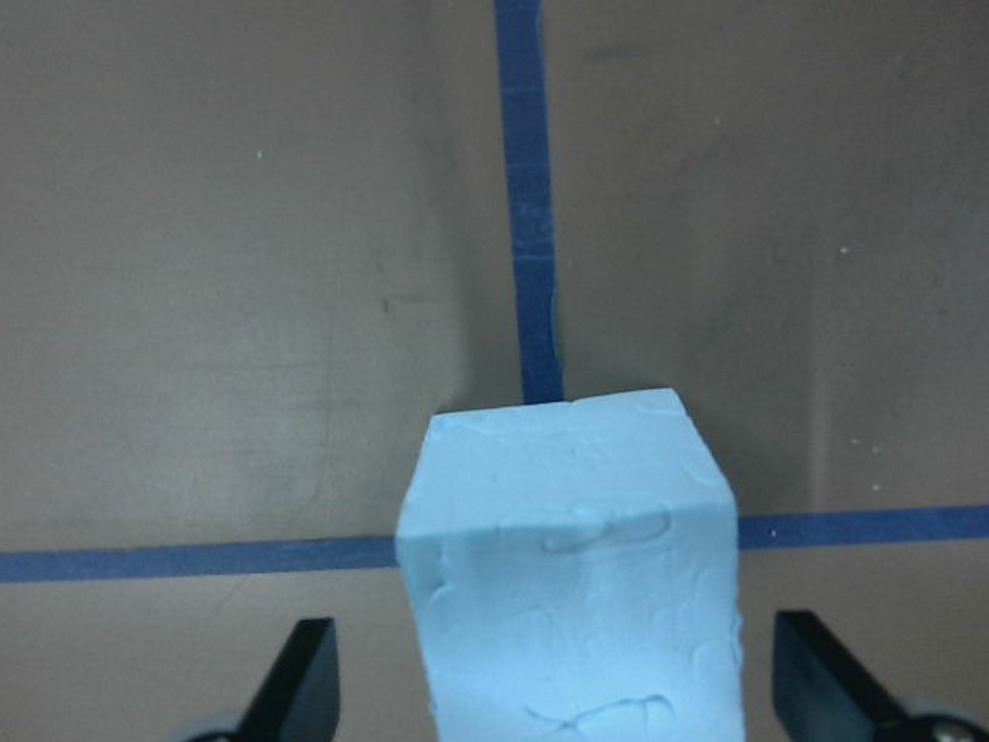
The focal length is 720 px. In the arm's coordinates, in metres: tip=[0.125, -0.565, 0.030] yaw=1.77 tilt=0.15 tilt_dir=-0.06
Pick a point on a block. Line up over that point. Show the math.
Block: pixel (567, 537)
Where the gripper would land: (551, 631)
Gap right in the picture ≈ 0.002 m
Gap up in the picture ≈ 0.036 m
Picture right, in the arm's axes = (cos(yaw), sin(yaw)) = (cos(1.77), sin(1.77)) = (-0.198, 0.980)
Picture up, in the arm's axes = (-sin(yaw), cos(yaw)) = (-0.980, -0.198)
Move = gap right · picture right + gap up · picture up = 0.002 · (-0.198, 0.980) + 0.036 · (-0.980, -0.198) = (-0.036, -0.005) m
New position = tip + move = (0.125, -0.565) + (-0.036, -0.005) = (0.089, -0.570) m
Length of the move = √((-0.036)² + (-0.005)²) = 0.036 m
Already lined up (within 0.02 m)? 0.036 ≥ 0.02, so no
